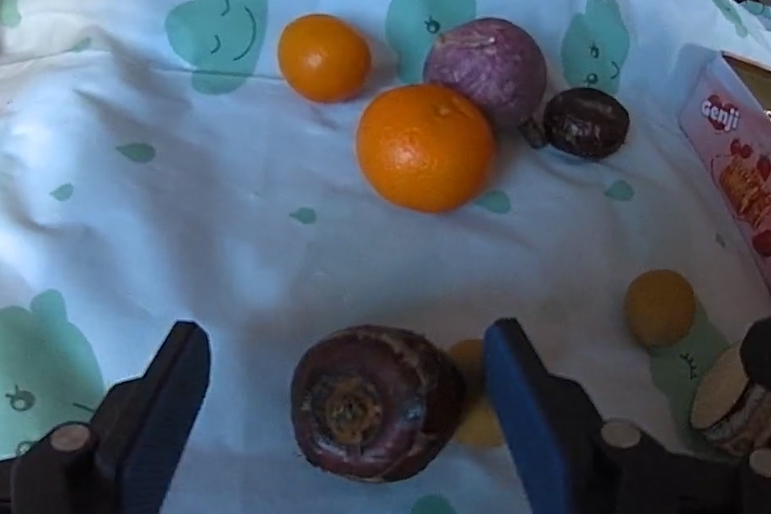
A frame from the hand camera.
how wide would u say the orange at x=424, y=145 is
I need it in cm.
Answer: 4.6 cm
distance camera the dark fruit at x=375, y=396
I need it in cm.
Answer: 11.0 cm
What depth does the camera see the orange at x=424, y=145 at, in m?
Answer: 0.164 m
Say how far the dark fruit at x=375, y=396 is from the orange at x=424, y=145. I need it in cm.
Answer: 8.2 cm
